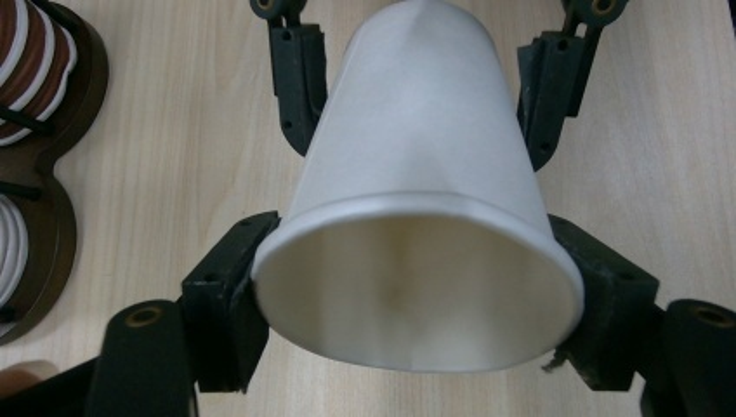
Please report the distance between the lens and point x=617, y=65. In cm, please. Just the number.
17.7

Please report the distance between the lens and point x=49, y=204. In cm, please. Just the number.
20.5

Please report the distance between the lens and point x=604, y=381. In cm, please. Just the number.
7.0

